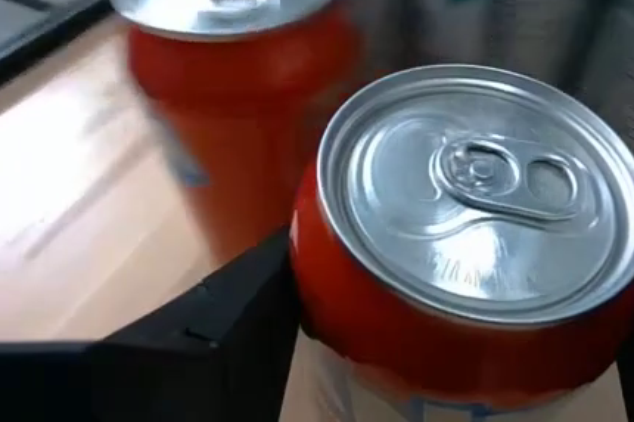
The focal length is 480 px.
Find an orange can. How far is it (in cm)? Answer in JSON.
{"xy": [245, 40], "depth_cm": 10.8}
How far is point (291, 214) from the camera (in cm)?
14.5
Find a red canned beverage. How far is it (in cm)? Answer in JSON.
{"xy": [474, 217], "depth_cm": 7.6}
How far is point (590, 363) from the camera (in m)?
0.07
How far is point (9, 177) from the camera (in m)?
0.29
